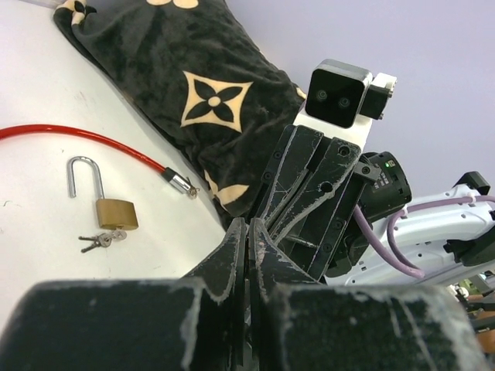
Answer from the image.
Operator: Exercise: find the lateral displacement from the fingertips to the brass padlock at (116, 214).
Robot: left: 19.9 centimeters
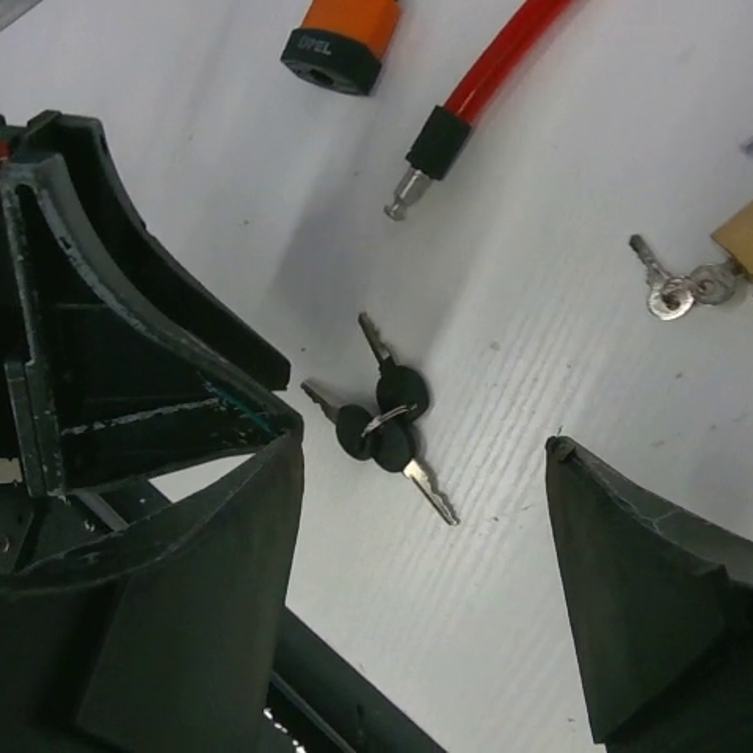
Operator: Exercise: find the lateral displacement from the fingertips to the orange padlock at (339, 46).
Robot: left: 3.6 centimeters
